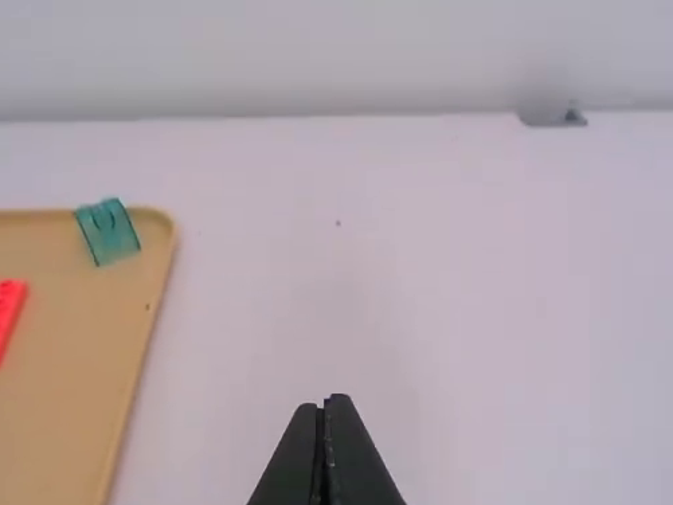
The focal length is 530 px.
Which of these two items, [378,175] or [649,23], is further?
[649,23]

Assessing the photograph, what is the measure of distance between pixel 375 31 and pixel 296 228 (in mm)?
242

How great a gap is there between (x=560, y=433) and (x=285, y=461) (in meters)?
0.243

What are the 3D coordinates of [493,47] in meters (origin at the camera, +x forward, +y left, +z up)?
(0.529, -0.159, 0.208)

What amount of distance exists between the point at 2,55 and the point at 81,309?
329 millimetres

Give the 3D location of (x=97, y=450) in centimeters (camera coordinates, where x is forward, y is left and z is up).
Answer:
(25.6, 11.8, -9.7)

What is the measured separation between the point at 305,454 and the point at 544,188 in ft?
1.354

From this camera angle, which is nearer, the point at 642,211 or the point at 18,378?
the point at 18,378

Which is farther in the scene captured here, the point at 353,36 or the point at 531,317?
the point at 353,36

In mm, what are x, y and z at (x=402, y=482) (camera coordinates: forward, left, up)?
(250, -31, -108)

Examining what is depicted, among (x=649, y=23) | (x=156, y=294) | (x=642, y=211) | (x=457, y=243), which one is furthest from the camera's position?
(x=649, y=23)

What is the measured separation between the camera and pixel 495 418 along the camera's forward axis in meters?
0.276

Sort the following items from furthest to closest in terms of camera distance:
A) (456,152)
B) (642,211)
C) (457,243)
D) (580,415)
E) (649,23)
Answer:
(649,23)
(456,152)
(642,211)
(457,243)
(580,415)

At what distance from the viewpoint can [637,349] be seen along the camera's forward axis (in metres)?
0.312

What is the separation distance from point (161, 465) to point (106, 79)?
0.410 meters

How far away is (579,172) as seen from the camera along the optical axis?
0.457 meters

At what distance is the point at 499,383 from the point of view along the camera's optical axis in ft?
0.960

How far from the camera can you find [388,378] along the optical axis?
29.4 centimetres

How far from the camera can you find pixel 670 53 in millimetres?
545

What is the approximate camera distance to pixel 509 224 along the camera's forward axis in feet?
1.308

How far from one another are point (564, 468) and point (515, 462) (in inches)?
0.92

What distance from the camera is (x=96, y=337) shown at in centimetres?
30.8

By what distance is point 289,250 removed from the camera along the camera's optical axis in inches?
14.69
